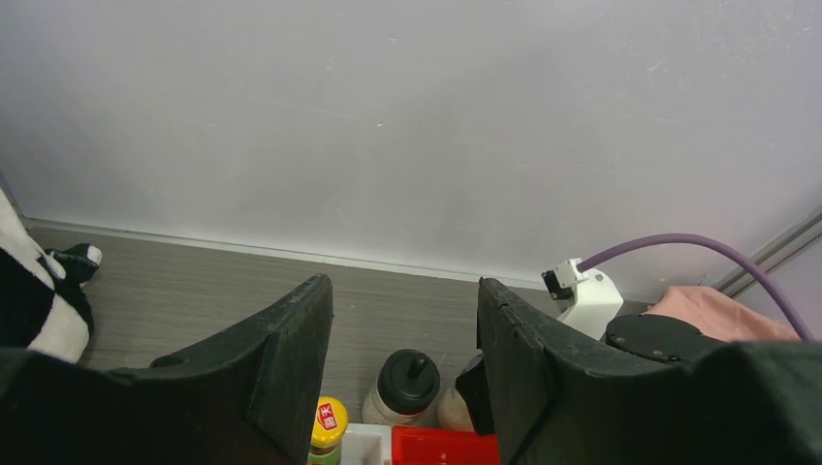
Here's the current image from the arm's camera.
How far is the round black lid at column 409, row 373 from where the picture was taken in inches?
Answer: 16.4 inches
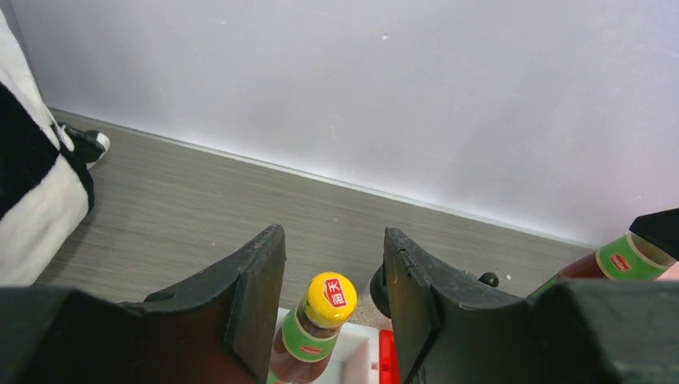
How far is the slim red sauce bottle at column 635, row 258 from where the picture was taken in inches?
Answer: 10.3 inches
